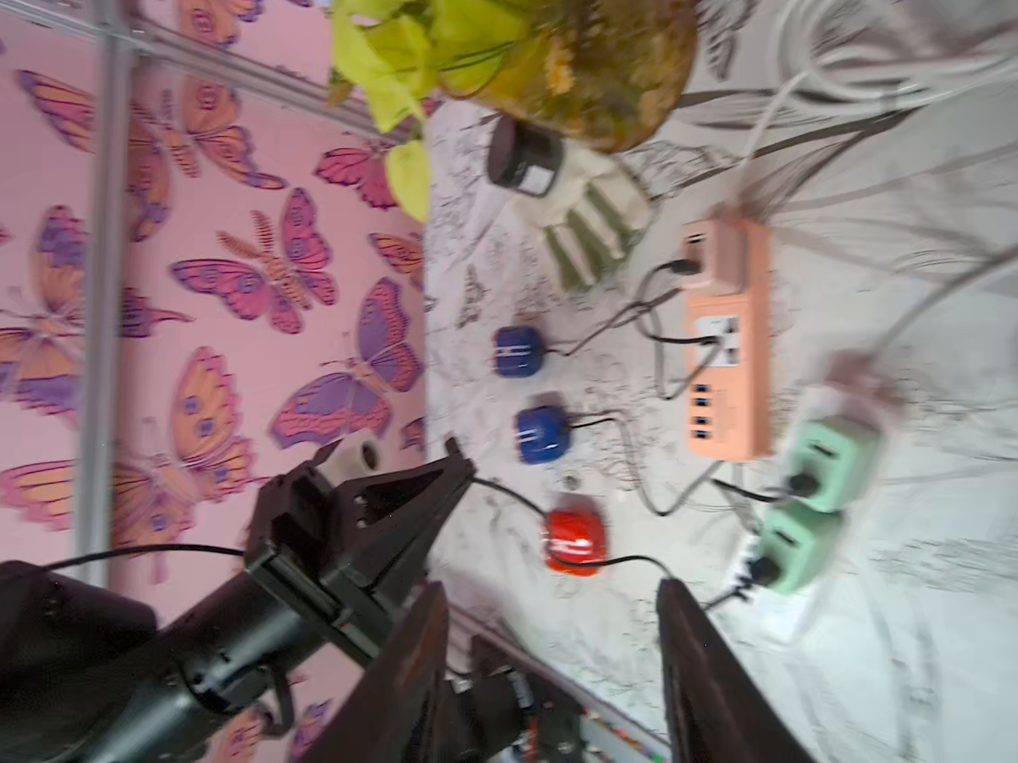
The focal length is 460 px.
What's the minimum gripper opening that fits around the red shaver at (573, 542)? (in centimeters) 5.8
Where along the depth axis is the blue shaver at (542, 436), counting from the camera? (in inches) 18.4
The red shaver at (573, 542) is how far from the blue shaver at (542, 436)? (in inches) 3.9
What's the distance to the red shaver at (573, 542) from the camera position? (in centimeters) 42.8
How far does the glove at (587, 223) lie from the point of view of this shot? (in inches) 17.8
